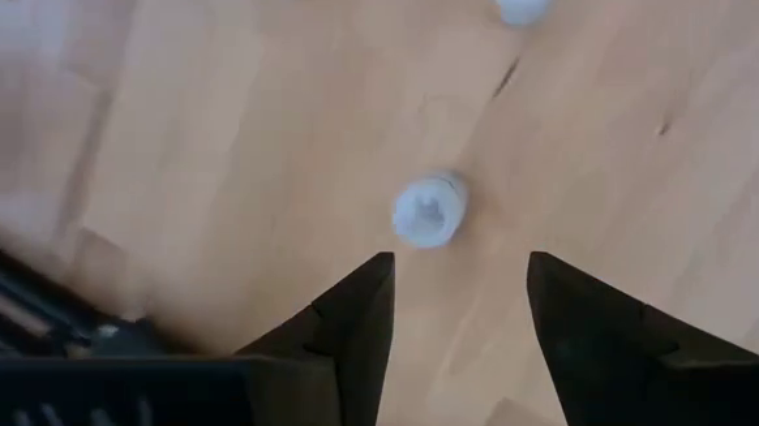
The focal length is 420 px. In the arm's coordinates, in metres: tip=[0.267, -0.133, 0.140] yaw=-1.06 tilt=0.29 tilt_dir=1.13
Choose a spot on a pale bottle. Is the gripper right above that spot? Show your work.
Pale bottle: pixel (429, 210)
Where the gripper would land: (480, 206)
Gap right in the picture ~ -0.022 m
Gap up in the picture ~ 0.004 m
Picture right, in the arm's axes = (cos(yaw), sin(yaw)) = (cos(-1.06), sin(-1.06)) = (0.489, -0.872)
Picture up, in the arm's axes = (-sin(yaw), cos(yaw)) = (0.872, 0.489)
Move = gap right * picture right + gap up * picture up = -0.022 * (0.489, -0.872) + 0.004 * (0.872, 0.489) = (-0.007, 0.021) m
Target = tip + move = (0.267, -0.133) + (-0.007, 0.021) = (0.260, -0.112) m
Length of the move = sqrt((-0.007)**2 + 0.021**2) = 0.022 m
Lined up (within 0.02 m)? 0.022 >= 0.02, so no
